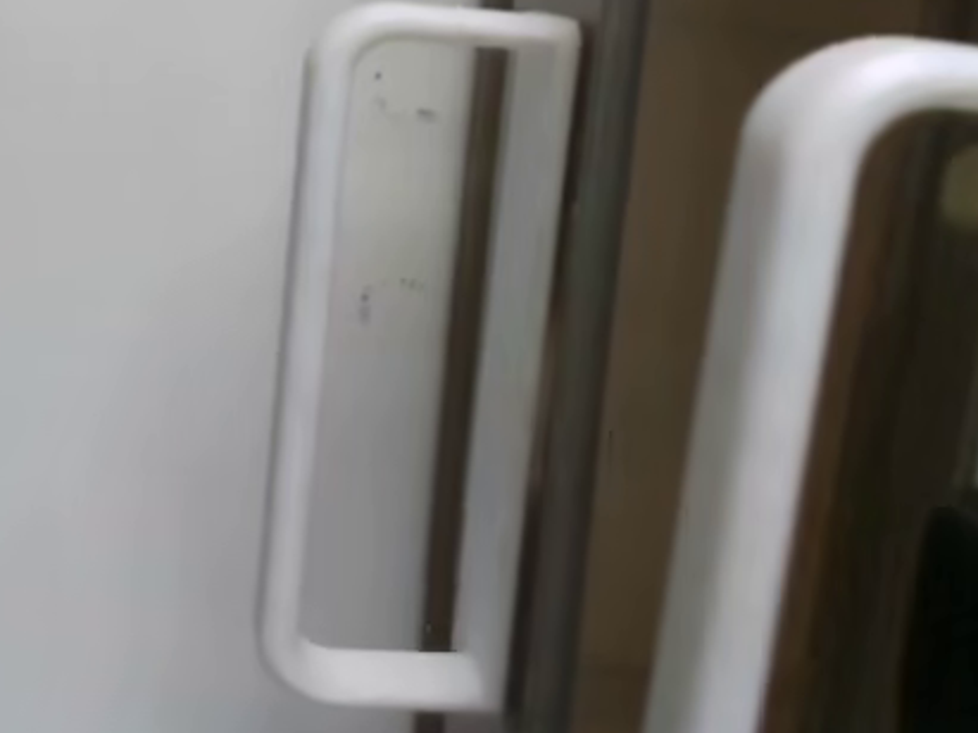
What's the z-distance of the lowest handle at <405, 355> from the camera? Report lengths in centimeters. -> 27.5
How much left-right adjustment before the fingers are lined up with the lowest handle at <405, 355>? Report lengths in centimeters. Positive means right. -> +2.0
